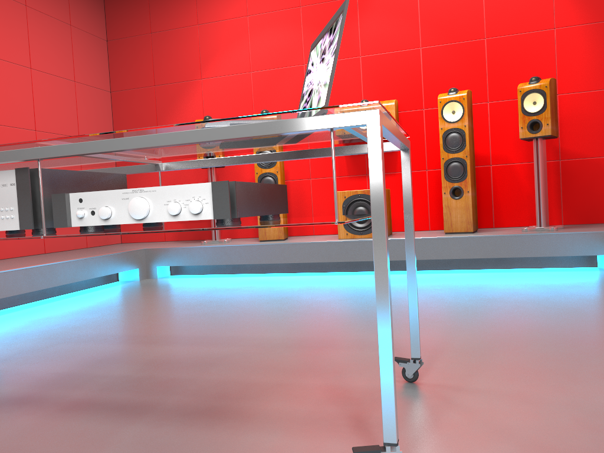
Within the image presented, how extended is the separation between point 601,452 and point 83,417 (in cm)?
120

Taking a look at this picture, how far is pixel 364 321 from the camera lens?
2259mm

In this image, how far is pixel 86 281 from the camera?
3857 mm

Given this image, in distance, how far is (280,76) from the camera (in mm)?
4641

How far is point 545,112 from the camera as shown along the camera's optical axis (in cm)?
351

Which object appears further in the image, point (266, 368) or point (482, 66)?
point (482, 66)

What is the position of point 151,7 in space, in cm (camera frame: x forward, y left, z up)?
(498, 144, 209)

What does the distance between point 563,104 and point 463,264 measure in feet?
4.91

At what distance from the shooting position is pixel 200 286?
361 centimetres

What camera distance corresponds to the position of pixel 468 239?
3490 mm

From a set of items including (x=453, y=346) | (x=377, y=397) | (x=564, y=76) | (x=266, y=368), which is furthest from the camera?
(x=564, y=76)

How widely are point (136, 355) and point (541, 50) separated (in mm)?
3702

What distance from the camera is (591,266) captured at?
346cm

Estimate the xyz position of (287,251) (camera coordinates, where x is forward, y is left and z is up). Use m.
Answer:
(3.87, 0.11, -0.19)

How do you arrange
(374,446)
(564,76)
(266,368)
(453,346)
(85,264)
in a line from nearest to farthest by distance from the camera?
(374,446)
(266,368)
(453,346)
(85,264)
(564,76)

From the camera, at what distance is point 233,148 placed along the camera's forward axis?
1.47 metres

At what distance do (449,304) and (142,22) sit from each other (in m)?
4.09

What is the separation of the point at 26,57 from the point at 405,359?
160 inches

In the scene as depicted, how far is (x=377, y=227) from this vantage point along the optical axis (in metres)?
0.93

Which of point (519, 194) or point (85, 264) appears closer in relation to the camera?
point (85, 264)

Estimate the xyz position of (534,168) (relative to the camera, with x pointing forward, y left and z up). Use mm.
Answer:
(3620, -1610, 402)

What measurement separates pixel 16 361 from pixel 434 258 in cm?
256

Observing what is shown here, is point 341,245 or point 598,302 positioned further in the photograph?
point 341,245
